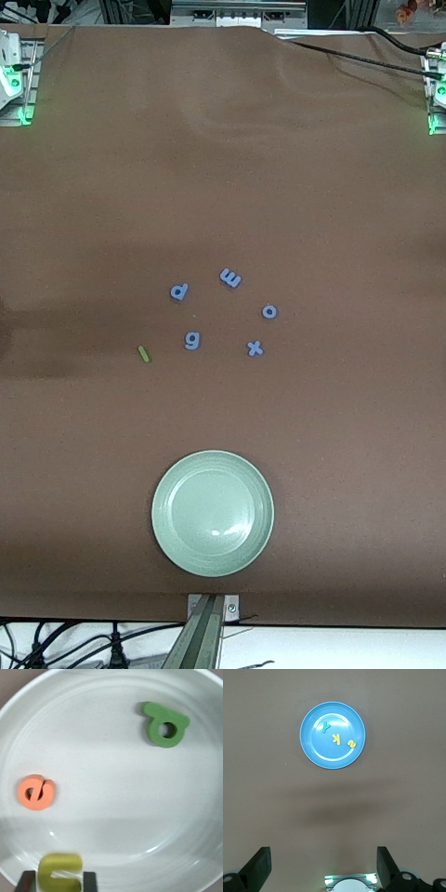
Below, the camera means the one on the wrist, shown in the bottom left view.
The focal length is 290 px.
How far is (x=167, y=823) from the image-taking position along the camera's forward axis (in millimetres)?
228

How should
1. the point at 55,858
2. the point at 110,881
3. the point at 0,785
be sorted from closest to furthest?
the point at 55,858 → the point at 0,785 → the point at 110,881

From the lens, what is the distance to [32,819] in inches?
8.29

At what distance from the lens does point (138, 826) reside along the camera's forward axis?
0.227m

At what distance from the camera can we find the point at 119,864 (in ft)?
0.782

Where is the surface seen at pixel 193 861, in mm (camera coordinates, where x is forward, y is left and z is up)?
(235, -65, -65)

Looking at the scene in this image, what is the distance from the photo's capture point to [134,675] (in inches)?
6.90

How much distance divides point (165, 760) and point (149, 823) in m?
0.052

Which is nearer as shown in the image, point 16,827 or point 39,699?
point 39,699

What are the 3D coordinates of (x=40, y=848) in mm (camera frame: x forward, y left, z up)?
(219, 56, -53)

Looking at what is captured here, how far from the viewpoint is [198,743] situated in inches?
8.04

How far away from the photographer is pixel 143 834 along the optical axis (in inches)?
9.05

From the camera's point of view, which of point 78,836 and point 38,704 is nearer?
point 38,704

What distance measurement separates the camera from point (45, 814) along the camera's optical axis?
0.694 feet

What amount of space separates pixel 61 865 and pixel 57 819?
75 millimetres

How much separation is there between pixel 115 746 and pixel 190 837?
9.6cm

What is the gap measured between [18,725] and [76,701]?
40mm

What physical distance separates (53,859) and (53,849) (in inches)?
3.19

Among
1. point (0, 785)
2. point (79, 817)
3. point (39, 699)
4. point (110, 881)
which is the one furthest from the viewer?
point (110, 881)

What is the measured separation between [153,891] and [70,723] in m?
0.153

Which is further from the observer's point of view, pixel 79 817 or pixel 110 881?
pixel 110 881

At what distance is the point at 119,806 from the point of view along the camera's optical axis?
21.8 centimetres

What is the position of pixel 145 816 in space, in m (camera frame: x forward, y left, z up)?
(0.224, -0.025, -0.028)
